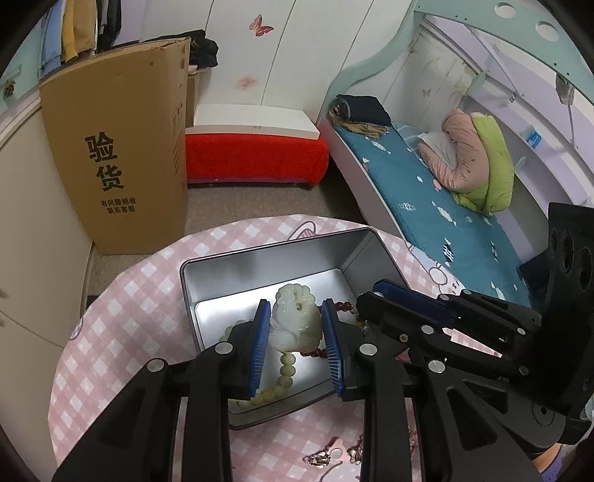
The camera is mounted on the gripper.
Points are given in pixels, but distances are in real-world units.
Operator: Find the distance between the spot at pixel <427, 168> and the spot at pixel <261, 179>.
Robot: 102.7 centimetres.
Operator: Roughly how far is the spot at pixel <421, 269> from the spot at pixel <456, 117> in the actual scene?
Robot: 141.7 centimetres.
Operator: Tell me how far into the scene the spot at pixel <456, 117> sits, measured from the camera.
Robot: 102.1 centimetres.
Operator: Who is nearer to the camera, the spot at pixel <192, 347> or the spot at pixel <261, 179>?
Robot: The spot at pixel <192, 347>.
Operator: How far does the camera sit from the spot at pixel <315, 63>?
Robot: 99.9 centimetres.
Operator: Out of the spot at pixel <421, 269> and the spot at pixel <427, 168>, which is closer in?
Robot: The spot at pixel <421, 269>.
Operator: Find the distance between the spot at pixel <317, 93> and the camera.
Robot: 118.3 centimetres.
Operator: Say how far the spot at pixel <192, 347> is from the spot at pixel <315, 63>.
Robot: 143.0 centimetres.
